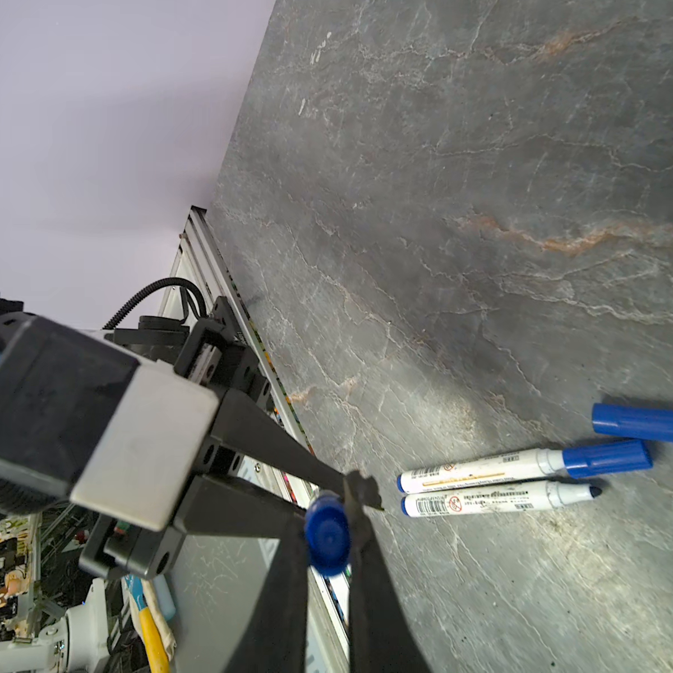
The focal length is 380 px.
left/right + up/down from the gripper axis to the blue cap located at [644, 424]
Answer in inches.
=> Move 5.7 in to the right and 1.1 in down.
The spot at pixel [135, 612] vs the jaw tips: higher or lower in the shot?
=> In the shot, the spot at pixel [135, 612] appears lower than the jaw tips.
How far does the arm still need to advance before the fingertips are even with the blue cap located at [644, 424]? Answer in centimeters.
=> 7.0 cm or so.
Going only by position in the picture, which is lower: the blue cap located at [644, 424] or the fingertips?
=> In the picture, the fingertips appear lower than the blue cap located at [644, 424].
